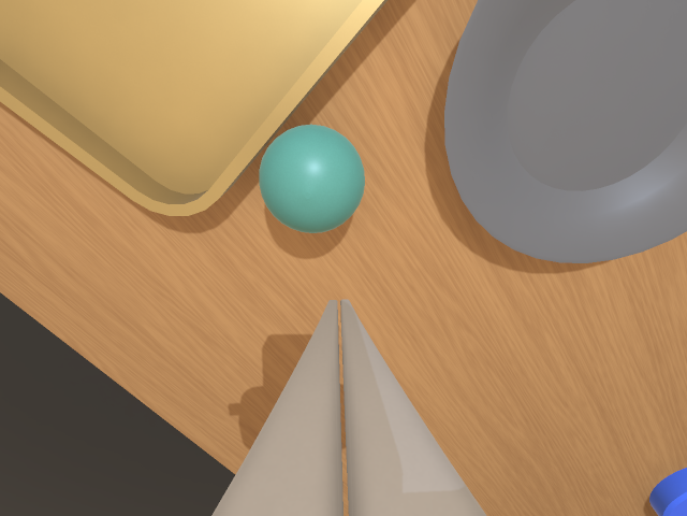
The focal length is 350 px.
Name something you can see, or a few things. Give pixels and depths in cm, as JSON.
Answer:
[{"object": "ball", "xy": [311, 178], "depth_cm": 16.2}, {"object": "plate", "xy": [572, 125], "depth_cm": 20.0}]

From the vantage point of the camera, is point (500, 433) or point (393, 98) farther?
point (500, 433)

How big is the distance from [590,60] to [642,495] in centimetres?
42.9

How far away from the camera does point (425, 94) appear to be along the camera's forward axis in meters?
0.197

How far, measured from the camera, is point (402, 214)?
228 mm

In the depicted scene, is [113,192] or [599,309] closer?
[113,192]

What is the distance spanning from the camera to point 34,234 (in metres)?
0.236

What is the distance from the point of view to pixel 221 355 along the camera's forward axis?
0.282m

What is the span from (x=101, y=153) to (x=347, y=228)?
0.148 metres

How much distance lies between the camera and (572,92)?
7.59 inches

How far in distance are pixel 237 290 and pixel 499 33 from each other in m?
0.219

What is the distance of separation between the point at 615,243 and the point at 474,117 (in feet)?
0.392

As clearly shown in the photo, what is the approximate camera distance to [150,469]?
185.0 cm

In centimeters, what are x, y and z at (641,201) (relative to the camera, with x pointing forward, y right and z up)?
(21.3, 18.0, 3.4)

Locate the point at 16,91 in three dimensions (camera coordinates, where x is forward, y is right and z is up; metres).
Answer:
(0.180, -0.167, 0.085)

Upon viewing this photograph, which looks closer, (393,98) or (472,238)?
(393,98)

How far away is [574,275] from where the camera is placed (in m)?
0.248

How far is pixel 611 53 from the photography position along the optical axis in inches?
7.25
